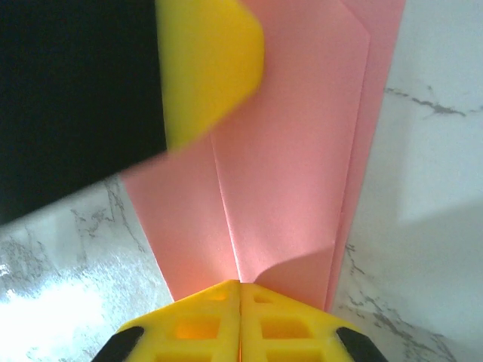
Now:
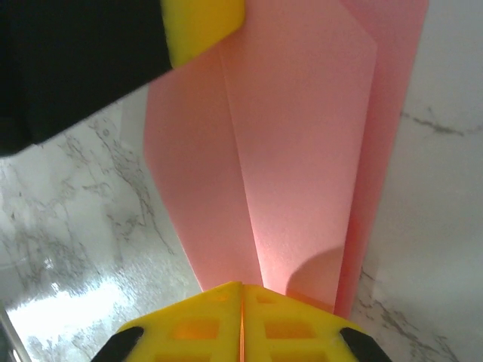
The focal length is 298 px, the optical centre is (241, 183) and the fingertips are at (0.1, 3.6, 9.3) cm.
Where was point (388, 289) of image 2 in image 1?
[381, 284]
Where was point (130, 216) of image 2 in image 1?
[96, 210]
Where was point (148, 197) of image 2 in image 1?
[117, 188]
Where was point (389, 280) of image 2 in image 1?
[381, 275]
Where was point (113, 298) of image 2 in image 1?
[76, 302]
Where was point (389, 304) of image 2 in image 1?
[382, 301]
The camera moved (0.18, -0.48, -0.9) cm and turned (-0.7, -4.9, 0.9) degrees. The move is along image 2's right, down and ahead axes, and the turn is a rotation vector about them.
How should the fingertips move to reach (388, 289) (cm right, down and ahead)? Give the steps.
Same point in image 1: (381, 284)
Lens distortion: small
Corrected for the turn = (381, 284) rotated by (0.7, 4.9, -0.9) degrees = (414, 282)
Parallax in x = 414 - 388 = 26 px
Pixels from centre = 414 - 241 = 173 px
Depth = (focal length * move right - pixels from centre * move ahead) / parallax = (298 * 0.18 - 173 * (-0.9)) / 26 = (53.64 - (-155.7)) / 26 = 209.34 / 26 = 8.1 cm
Right of the camera = (x - centre x) * depth / focal length = (388 - 241) * 8.1 / 298 = 4.0 cm
Down from the camera = (y - centre y) * depth / focal length = (289 - 183) * 8.1 / 298 = 2.9 cm
Offset = (right, down, depth) - fingertips = (4.0, 2.9, 8.1) - (0.1, 3.6, 9.3) = (3.9, -0.7, -1.2) cm
Would closing now pinch that exact spot? maybe
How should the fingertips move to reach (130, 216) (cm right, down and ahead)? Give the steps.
Same point in image 1: (96, 210)
Lens distortion: small
Corrected for the turn = (96, 210) rotated by (0.7, 4.9, -0.9) degrees = (127, 207)
Parallax in y = 207 - 216 = -9 px, too small to triangulate
Depth by eye ~ 14.6 cm
Right of the camera = (x - centre x) * depth / focal length = (130 - 241) * 14.6 / 298 = -5.4 cm
Down from the camera = (y - centre y) * depth / focal length = (216 - 183) * 14.6 / 298 = 1.6 cm
Offset = (right, down, depth) - fingertips = (-5.4, 1.6, 14.6) - (0.1, 3.6, 9.3) = (-5.5, -2.0, 5.3) cm
Would closing now pinch that exact spot? no
